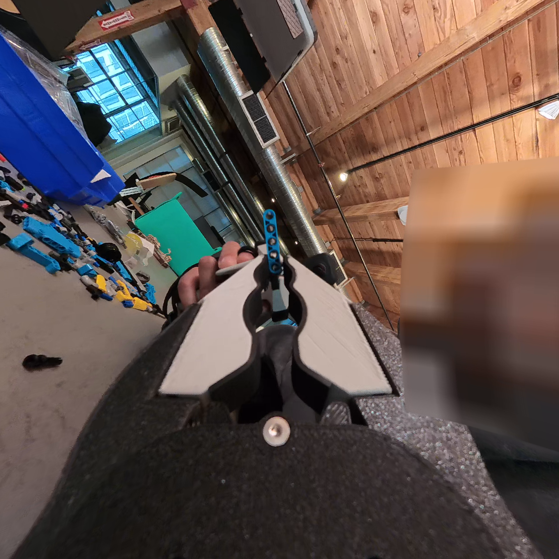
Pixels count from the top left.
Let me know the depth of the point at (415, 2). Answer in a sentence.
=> The distance between the lens and the point at (415, 2) is 190.5 centimeters.
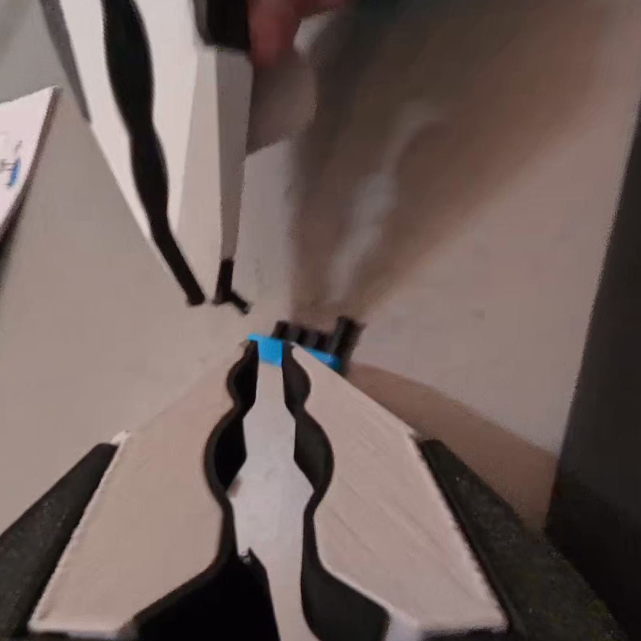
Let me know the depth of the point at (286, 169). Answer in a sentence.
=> The distance between the lens and the point at (286, 169) is 21.5 centimeters.
